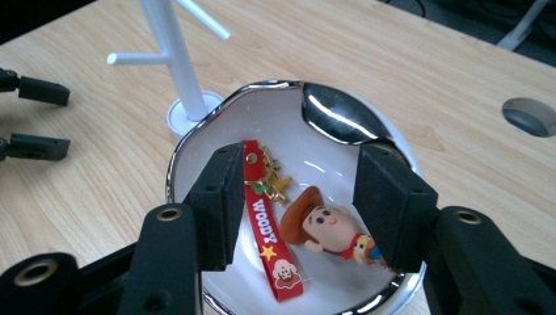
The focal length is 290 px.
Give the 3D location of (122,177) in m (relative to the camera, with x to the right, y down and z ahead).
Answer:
(-0.139, 0.018, 0.255)

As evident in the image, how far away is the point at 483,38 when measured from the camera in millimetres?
1281

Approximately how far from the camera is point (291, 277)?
0.557 feet

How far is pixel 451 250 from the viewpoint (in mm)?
61

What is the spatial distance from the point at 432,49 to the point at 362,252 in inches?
11.06

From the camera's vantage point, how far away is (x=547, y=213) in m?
0.217

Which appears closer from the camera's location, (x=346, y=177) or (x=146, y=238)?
(x=146, y=238)

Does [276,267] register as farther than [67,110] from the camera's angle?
No

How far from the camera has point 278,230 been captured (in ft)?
0.608

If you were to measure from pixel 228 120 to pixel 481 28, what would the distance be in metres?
1.615

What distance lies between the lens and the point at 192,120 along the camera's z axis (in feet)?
0.872

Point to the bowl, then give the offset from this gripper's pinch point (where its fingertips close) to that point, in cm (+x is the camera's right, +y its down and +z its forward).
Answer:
(197,141), offset (-5.6, -1.6, 5.5)

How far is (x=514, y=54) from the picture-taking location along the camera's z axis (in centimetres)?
31.3

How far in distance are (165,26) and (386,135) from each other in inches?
6.30

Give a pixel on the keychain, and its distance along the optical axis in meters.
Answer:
[308,236], 0.173 meters

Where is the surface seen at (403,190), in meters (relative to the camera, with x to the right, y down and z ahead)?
(0.033, 0.009, 0.074)

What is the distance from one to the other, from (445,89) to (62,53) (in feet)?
1.493

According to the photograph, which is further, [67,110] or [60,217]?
[67,110]

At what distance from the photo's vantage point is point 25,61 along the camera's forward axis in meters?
0.354
